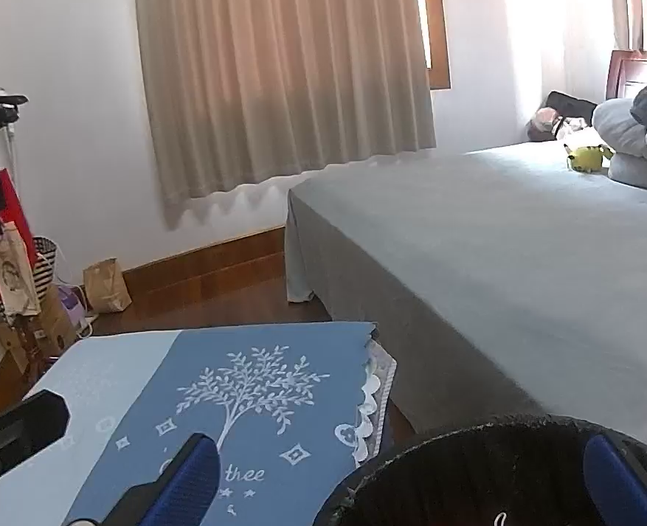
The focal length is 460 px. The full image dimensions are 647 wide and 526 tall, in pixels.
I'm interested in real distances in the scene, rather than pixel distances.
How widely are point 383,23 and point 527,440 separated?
2.371 metres

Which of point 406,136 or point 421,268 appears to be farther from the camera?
point 406,136

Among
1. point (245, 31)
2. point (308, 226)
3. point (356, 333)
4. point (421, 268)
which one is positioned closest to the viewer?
point (356, 333)

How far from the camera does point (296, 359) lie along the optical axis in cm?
60.7

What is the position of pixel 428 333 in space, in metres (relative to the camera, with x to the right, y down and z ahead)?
(0.202, 0.136, 0.848)

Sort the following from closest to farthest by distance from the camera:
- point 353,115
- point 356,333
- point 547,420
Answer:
1. point 547,420
2. point 356,333
3. point 353,115

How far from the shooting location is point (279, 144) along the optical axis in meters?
2.297

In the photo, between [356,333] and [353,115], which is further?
[353,115]

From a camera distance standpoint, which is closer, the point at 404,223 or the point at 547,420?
the point at 547,420

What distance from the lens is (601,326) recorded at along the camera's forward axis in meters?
0.588

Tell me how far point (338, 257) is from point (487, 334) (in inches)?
30.31

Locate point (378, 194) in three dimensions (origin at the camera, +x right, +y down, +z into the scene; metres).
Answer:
(0.183, -0.233, 1.518)

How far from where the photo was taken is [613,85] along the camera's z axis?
225.4cm

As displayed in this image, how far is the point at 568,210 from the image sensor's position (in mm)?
1124

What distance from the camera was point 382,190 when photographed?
1.556m

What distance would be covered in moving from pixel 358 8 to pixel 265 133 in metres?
0.839

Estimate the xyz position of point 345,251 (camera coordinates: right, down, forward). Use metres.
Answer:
(0.064, -0.034, 1.319)

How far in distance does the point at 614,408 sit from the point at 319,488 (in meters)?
0.382

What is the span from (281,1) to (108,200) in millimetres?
1340

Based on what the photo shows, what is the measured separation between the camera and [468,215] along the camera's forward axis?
1.198 meters

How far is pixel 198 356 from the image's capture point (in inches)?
25.94

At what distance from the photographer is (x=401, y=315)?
97.3 centimetres

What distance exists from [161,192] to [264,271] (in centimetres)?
70.1
